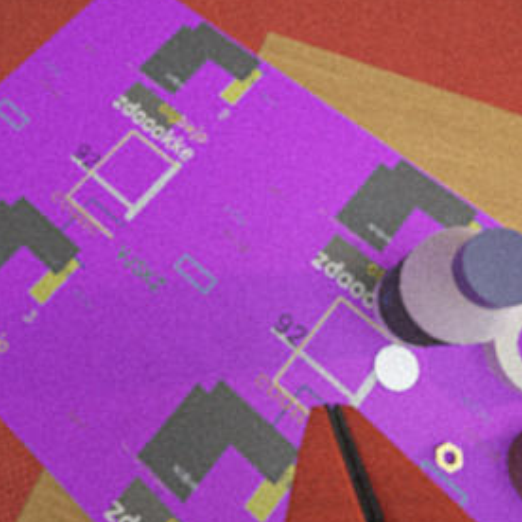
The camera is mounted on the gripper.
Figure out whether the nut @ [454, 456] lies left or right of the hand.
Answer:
right
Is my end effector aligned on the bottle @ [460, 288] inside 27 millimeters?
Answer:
nope
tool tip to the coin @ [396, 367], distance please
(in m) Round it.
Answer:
about 0.18 meters
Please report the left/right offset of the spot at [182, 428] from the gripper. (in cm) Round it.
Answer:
left: 6 centimeters
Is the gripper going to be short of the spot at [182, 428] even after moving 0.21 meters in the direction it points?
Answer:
nope
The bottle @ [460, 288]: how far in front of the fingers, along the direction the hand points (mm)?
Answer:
about 64 millimeters
